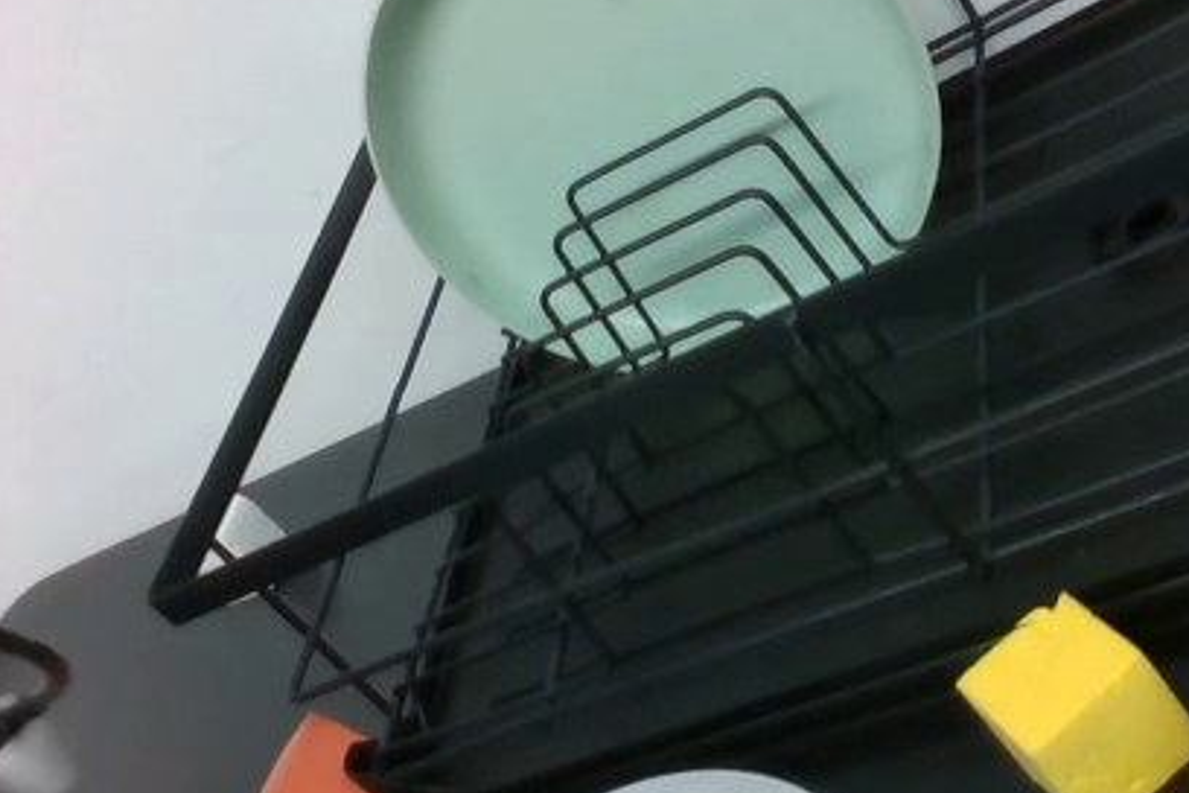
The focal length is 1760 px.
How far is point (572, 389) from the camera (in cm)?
69.4
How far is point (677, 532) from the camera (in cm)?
59.6
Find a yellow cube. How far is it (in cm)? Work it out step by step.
Location: (1073, 698)
Opposite edges: (1015, 634), (1155, 791)
Span in the image = √((1155 − 1015)² + (791 − 634)²) = 210 px
True span ≈ 4.9 cm
Distance = focal length × true span / span in the image = 1760 × 4.9 / 210 = 41.1 cm
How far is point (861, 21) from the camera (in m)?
0.56
